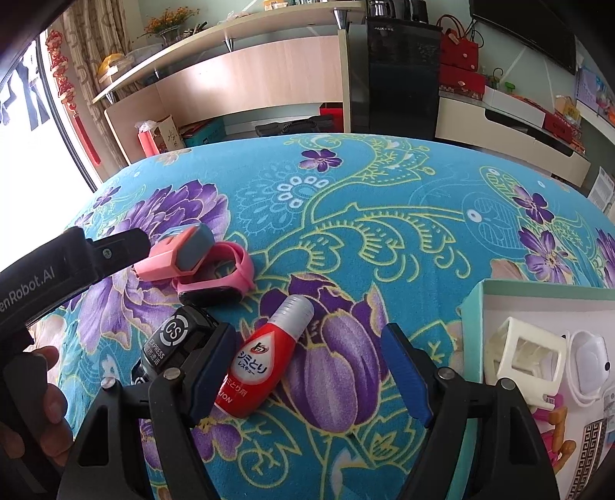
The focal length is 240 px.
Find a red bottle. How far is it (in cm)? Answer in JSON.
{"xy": [261, 357], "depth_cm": 10.6}
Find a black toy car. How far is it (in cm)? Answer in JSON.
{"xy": [173, 342], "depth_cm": 10.3}
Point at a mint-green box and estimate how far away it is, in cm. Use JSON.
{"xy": [477, 312], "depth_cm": 9.3}
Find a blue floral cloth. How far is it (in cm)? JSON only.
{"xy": [346, 215], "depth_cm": 17.6}
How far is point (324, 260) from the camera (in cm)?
15.6
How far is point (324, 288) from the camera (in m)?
0.15
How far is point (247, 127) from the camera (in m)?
1.39
